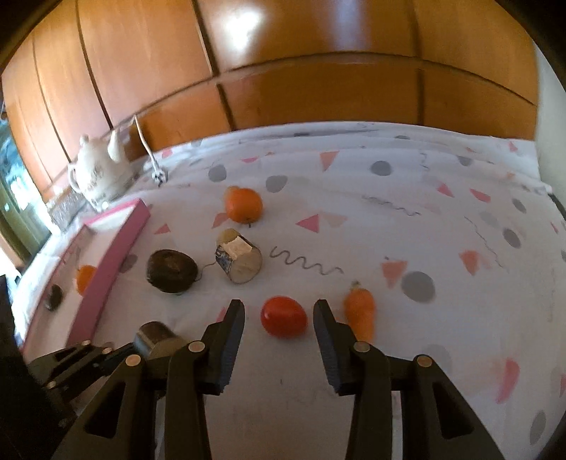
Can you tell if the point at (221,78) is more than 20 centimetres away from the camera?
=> yes
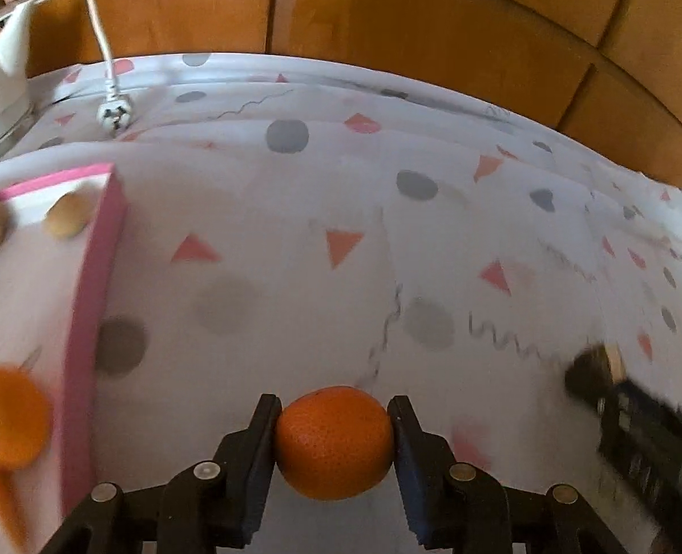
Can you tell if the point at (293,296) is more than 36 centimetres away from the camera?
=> no
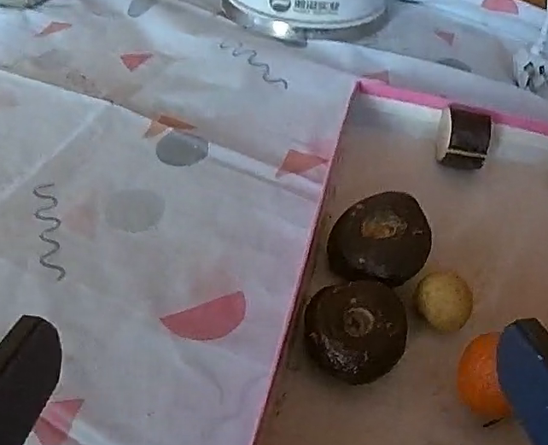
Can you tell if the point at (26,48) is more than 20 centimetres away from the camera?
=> yes
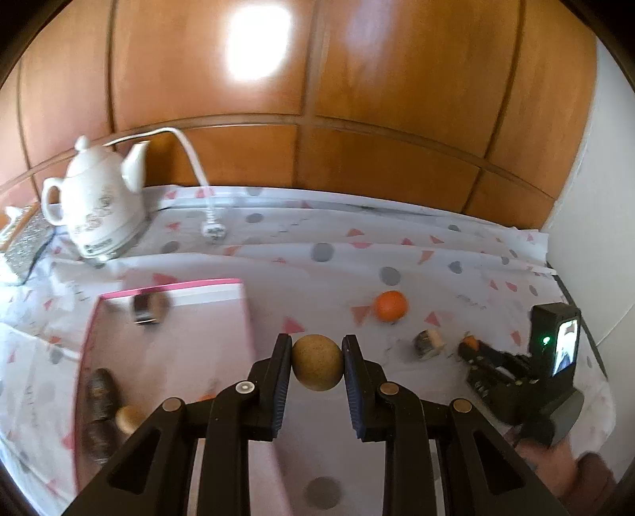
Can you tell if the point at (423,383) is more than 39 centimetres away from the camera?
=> no
